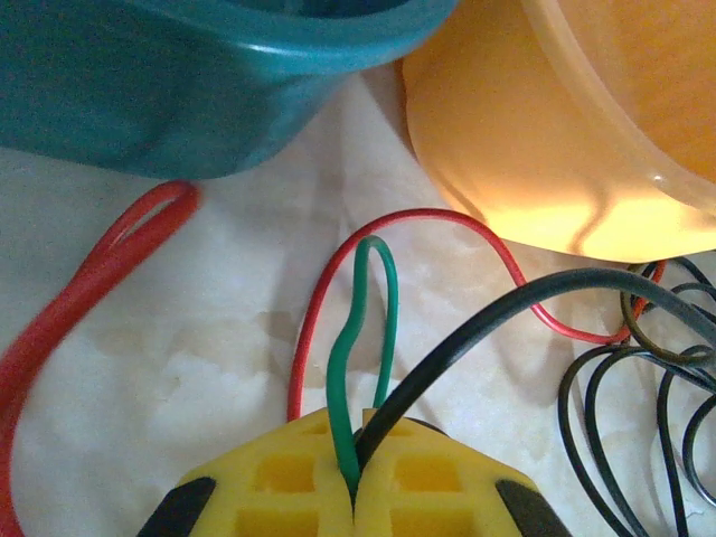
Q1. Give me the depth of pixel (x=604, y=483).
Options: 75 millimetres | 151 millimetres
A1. 151 millimetres

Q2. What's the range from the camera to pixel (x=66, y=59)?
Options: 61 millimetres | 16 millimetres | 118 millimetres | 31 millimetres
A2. 61 millimetres

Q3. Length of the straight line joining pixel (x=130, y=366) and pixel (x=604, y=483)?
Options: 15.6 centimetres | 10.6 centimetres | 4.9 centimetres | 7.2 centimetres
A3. 15.6 centimetres

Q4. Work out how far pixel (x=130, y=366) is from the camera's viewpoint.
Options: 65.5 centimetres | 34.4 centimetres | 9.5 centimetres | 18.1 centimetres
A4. 9.5 centimetres

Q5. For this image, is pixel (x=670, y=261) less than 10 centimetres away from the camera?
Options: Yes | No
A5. No

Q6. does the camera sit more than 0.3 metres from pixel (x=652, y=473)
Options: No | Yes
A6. No

